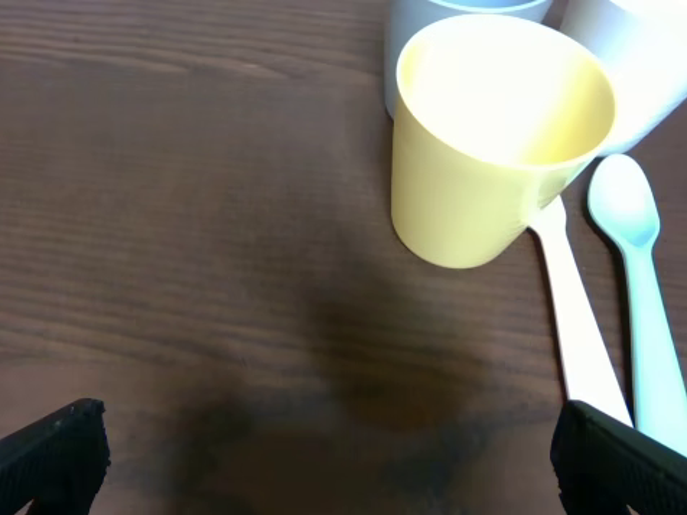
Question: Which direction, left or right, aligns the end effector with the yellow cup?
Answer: right

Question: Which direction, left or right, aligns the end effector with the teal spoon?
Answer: right

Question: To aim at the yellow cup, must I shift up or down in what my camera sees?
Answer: up

